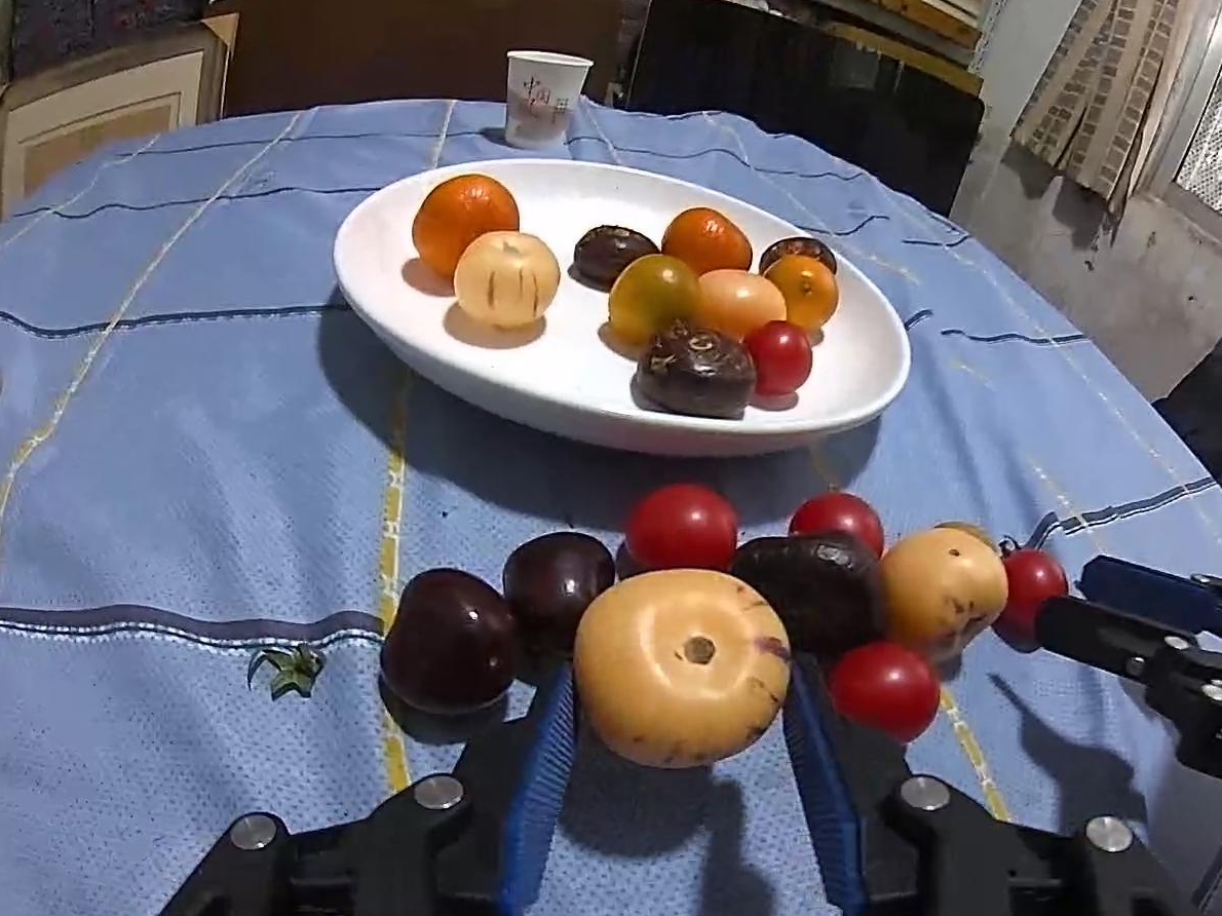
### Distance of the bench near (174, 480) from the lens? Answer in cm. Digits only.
15.5

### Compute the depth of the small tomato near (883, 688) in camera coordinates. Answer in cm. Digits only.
14.6

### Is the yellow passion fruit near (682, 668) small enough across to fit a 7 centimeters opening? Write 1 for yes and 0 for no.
1

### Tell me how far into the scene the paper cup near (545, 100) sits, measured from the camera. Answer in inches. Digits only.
16.7

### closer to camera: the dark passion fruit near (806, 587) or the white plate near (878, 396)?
dark passion fruit

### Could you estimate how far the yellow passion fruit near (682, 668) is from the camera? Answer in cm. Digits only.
10.9

